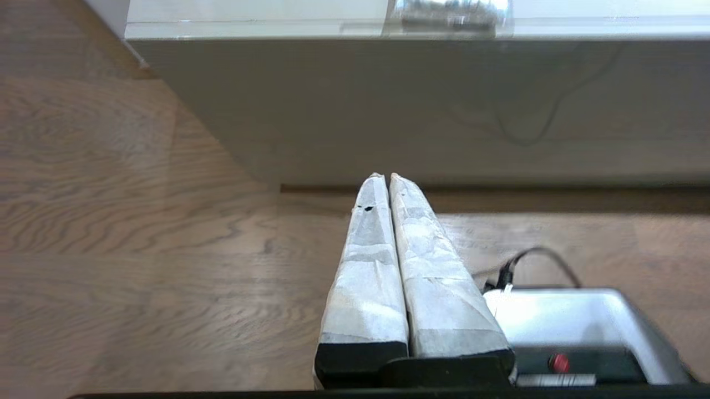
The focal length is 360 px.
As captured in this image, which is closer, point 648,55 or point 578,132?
point 648,55

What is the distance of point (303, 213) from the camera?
36.97 inches

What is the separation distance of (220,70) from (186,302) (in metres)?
0.675

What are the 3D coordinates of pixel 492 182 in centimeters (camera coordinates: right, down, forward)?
(33.4, -5.4, 86.3)

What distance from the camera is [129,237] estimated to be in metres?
0.933

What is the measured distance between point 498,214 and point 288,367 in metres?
0.647

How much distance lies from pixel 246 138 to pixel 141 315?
0.585m

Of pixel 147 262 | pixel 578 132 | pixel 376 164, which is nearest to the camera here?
pixel 578 132

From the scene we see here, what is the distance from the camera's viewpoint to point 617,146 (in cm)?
63.0

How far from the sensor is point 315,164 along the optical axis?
29.01 inches

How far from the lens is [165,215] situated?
0.945m

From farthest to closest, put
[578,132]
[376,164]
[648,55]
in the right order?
1. [376,164]
2. [578,132]
3. [648,55]

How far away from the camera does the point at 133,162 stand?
3.227 ft

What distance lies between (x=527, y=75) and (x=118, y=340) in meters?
1.020

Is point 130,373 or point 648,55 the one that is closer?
point 648,55

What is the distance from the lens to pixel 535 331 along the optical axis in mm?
621

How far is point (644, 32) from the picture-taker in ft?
1.171

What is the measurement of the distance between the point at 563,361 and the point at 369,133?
509 millimetres

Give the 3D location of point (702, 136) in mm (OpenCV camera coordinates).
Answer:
(580, -113, 592)

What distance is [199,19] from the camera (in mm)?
364

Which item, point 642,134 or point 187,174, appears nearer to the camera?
point 642,134

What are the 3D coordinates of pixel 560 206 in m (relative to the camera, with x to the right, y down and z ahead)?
(0.541, 0.005, 0.936)

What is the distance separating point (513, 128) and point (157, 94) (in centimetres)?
96.2
